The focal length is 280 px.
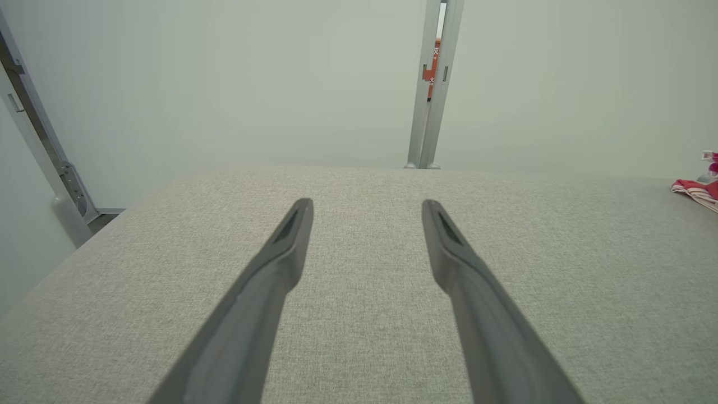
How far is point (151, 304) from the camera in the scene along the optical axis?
224mm

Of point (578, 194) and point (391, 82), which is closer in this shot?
point (578, 194)

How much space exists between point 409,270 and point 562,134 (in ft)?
2.50

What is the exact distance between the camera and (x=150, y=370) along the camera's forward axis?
18.1 cm

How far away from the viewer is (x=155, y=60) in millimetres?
633

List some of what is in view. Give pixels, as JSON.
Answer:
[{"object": "garment", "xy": [699, 191]}]

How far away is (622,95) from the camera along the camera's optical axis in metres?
0.70

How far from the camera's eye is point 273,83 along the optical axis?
67.3 centimetres

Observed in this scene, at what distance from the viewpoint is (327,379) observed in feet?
0.59

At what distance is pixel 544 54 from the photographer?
65.3 cm

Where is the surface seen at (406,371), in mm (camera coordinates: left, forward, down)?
(-33, 185, 123)

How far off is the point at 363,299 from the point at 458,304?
0.17 m

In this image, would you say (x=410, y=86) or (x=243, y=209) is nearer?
(x=243, y=209)

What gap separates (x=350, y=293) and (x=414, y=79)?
1.955ft

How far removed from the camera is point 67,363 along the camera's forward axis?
182 mm

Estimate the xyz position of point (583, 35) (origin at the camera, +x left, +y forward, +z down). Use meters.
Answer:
(-0.537, 0.630, -0.377)

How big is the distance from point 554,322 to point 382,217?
0.19 metres

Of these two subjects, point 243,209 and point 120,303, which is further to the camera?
point 243,209
